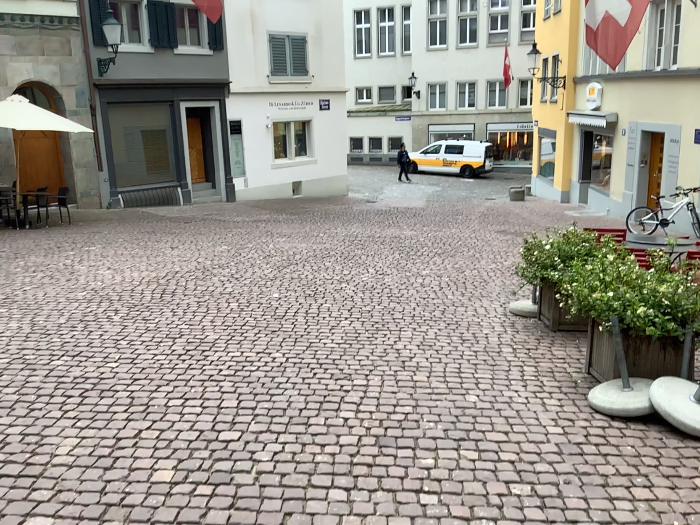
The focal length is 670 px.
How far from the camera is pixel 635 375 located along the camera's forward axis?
4.30 meters

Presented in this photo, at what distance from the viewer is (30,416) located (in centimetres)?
387

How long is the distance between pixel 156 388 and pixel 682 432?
3.20m

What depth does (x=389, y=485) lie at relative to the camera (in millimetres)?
3126

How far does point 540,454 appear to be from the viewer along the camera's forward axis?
350cm

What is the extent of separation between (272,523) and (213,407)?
55.8 inches

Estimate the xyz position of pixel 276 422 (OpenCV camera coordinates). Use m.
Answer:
(-0.43, 0.93, 3.86)

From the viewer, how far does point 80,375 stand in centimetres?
463

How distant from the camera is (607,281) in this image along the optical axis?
4.47 m

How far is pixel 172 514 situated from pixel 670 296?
3.18 meters

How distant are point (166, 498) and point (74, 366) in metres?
2.27

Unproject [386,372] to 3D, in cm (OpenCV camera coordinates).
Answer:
(26, 79, 483)

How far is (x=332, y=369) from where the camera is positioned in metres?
4.86

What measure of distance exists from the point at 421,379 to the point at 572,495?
173cm

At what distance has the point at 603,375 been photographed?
4332mm

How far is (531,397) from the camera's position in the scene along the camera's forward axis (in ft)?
14.3

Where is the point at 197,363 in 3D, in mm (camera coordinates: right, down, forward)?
(-1125, 743, 4932)
